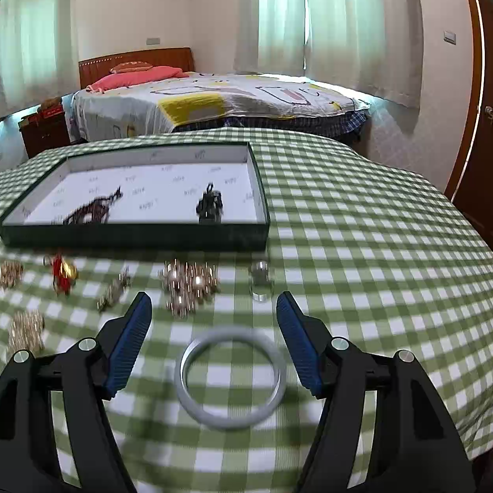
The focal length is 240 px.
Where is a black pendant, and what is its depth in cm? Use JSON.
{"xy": [211, 205], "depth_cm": 27.4}
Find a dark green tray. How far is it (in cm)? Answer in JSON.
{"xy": [136, 240], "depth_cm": 21.6}
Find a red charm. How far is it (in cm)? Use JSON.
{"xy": [62, 273], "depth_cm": 19.0}
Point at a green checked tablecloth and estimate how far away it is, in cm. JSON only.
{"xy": [372, 258], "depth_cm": 20.9}
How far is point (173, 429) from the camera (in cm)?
10.7
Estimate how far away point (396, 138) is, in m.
1.185
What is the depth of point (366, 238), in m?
0.233
